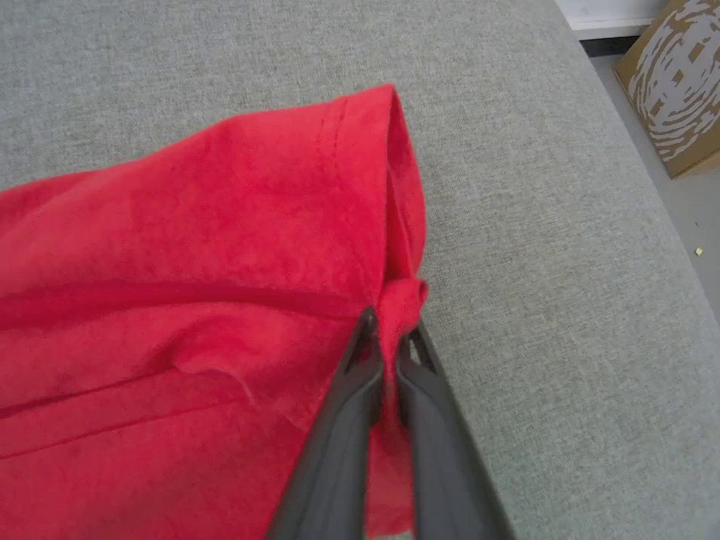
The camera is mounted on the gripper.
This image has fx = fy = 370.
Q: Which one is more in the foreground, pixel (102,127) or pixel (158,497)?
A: pixel (158,497)
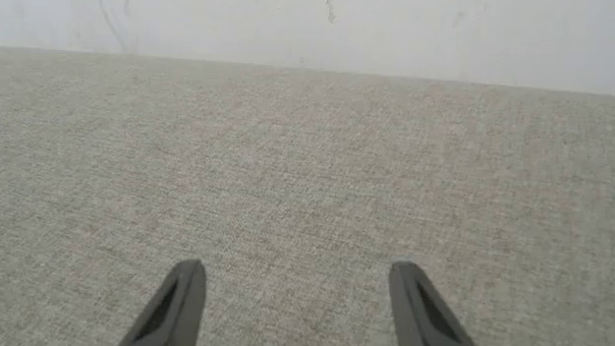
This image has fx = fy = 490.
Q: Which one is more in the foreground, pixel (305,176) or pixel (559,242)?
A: pixel (559,242)
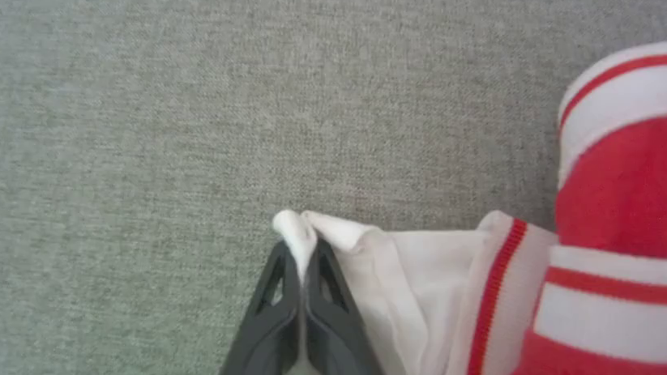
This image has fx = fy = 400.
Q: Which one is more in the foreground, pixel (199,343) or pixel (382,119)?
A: pixel (199,343)
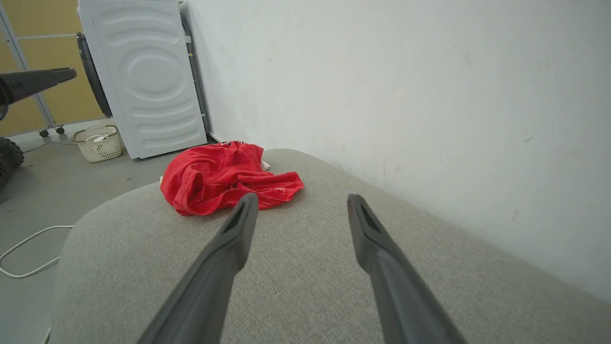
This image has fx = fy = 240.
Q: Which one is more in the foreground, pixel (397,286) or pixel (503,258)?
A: pixel (397,286)
